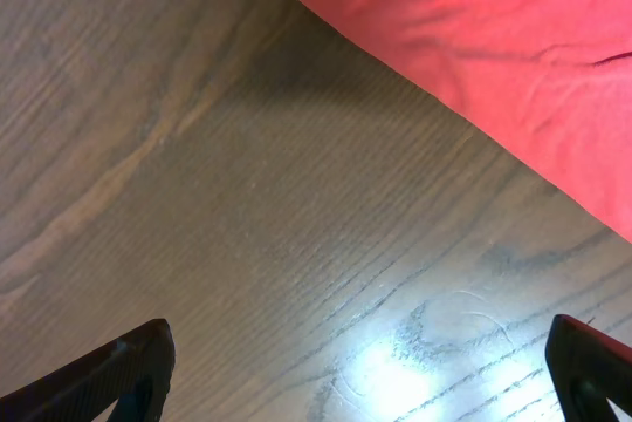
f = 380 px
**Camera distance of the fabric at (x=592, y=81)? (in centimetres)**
21.0 centimeters

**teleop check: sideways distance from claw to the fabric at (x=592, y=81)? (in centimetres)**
Right: 13.1 centimeters

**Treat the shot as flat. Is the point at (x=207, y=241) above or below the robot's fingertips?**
Above

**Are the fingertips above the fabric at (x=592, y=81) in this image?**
No

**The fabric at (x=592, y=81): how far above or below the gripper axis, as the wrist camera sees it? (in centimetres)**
Up: 4.9 centimeters

